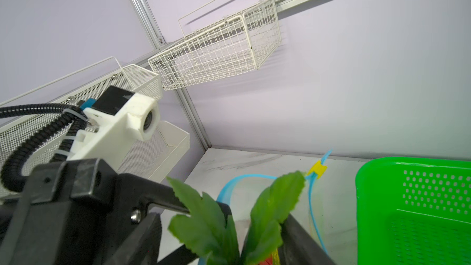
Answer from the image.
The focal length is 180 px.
Q: If you want to line up with the green perforated basket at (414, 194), is it a left or a right move?
A) left B) right
A: B
Q: How far must the jaws travel forward to reach the level of the green perforated basket?
A) 0.26 m B) 0.16 m
A: B
